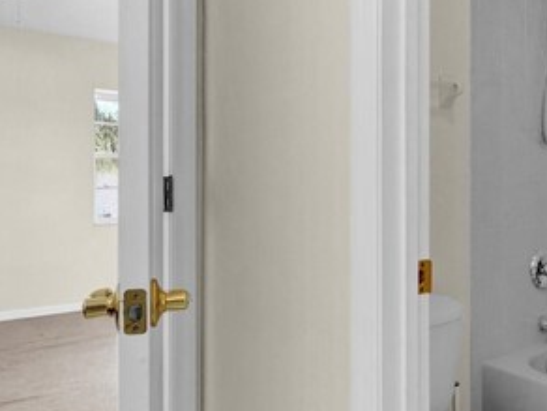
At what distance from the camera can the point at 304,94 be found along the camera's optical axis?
0.99 metres

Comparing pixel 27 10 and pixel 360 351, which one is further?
pixel 27 10

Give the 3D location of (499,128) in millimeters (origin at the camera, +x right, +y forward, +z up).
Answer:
(876, 2075, 299)

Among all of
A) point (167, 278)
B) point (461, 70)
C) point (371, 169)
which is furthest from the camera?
point (461, 70)

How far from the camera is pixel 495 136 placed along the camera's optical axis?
81.2 inches

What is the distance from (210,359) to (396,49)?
36.0 inches

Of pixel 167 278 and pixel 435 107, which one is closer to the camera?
pixel 167 278

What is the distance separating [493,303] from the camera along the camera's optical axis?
205 centimetres

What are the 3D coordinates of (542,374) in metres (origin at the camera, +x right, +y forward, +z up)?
(0.95, 1.87, -0.60)

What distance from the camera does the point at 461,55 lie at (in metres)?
1.95

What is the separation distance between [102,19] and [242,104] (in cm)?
399

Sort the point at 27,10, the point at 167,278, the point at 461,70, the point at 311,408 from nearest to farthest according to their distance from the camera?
the point at 311,408, the point at 167,278, the point at 461,70, the point at 27,10

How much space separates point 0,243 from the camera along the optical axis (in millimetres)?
5167

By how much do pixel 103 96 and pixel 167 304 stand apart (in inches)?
192

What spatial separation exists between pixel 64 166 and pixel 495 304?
430 cm

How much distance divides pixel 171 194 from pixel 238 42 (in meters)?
0.36

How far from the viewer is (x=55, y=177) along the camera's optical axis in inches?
211

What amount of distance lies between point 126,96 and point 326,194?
0.36m

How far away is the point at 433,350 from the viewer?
162 cm

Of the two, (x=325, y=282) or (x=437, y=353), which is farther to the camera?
(x=437, y=353)

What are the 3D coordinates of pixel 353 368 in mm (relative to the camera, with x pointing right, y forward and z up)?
(125, 860, -247)

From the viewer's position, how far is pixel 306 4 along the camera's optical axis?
0.98 m

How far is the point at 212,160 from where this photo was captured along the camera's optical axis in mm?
1392
